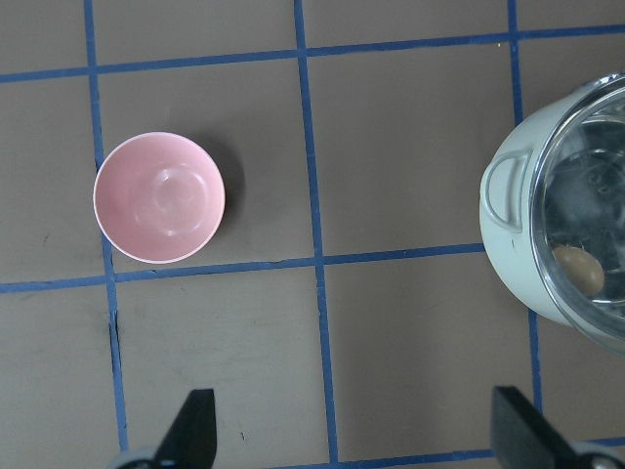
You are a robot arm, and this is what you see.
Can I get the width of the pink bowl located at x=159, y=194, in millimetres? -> 133 millimeters
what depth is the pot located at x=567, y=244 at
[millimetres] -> 486 millimeters
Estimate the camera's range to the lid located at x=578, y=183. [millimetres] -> 484 millimeters
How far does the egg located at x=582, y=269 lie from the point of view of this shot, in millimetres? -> 443 millimeters
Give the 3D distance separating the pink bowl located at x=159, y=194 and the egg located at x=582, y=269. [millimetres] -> 451 millimeters
